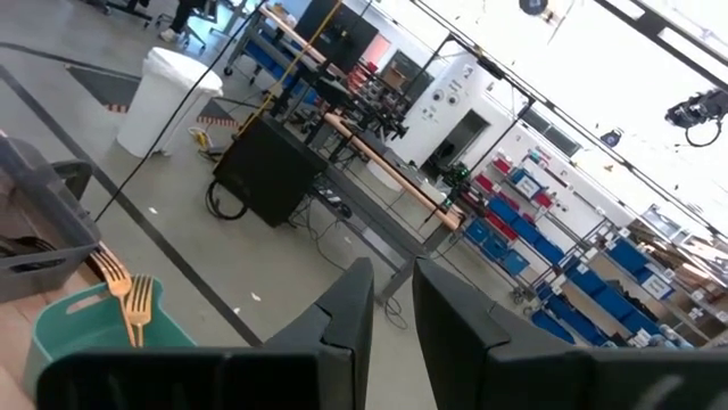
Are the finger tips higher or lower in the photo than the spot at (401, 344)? higher
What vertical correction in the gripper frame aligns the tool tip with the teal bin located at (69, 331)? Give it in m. down 0.205
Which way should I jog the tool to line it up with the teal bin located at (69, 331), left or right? left
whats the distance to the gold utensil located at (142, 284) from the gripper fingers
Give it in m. 0.431
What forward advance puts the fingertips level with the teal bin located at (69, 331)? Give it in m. 0.220
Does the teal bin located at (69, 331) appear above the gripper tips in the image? no
